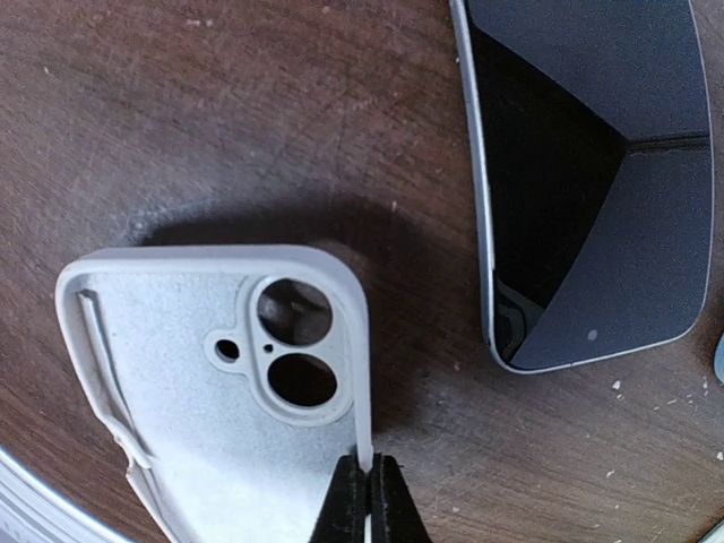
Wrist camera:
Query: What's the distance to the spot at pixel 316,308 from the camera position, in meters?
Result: 0.089
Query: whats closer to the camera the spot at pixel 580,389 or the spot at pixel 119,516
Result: spot at pixel 580,389
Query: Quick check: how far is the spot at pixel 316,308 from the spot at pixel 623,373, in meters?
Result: 0.096
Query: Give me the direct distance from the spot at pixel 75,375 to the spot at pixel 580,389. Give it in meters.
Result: 0.166
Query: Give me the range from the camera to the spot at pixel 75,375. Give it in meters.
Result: 0.103
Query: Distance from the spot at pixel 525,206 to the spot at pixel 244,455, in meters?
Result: 0.099
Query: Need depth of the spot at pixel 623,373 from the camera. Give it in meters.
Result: 0.099
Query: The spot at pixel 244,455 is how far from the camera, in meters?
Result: 0.098
